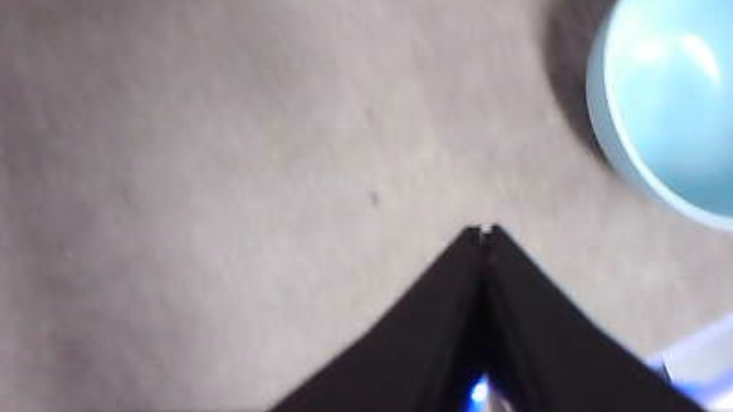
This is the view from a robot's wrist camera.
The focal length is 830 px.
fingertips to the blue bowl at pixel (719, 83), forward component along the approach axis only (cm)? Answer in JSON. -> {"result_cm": 26.8}
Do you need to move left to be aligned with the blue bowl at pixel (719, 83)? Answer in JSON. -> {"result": false}
